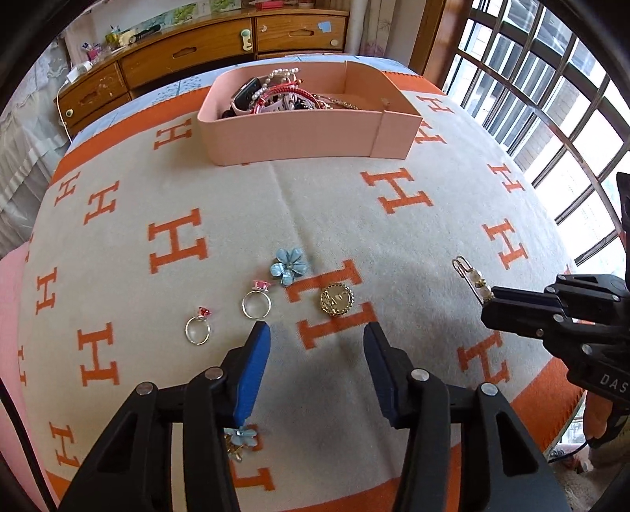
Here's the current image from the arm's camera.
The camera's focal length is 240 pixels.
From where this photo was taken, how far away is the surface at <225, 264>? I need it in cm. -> 14.5 centimetres
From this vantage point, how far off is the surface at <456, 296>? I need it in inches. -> 5.7 inches
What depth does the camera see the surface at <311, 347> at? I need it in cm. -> 12.8 centimetres
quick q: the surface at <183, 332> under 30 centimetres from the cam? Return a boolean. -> True
